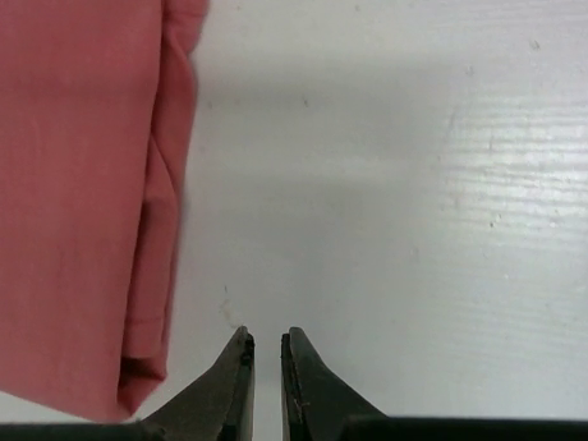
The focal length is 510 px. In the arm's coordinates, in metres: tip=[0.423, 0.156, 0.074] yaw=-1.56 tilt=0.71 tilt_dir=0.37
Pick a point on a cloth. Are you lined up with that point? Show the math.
Cloth: at (26, 85)
Spot straight below the gripper: (318, 283)
Error right in the picture ≈ -0.125 m
Error up in the picture ≈ 0.089 m
Picture right, in the arm's axes = (cos(yaw), sin(yaw)) = (cos(-1.56), sin(-1.56)) = (0.011, -1.000)
Picture up, in the arm's axes = (-sin(yaw), cos(yaw)) = (1.000, 0.011)
Move = error right × picture right + error up × picture up = -0.125 × (0.011, -1.000) + 0.089 × (1.000, 0.011) = (0.088, 0.126) m
Target = tip + move = (0.423, 0.156) + (0.088, 0.126) = (0.511, 0.282) m
Length of the move = √(0.088² + 0.126²) = 0.154 m
Lined up (within 0.02 m)? 0.154 ≥ 0.02, so no
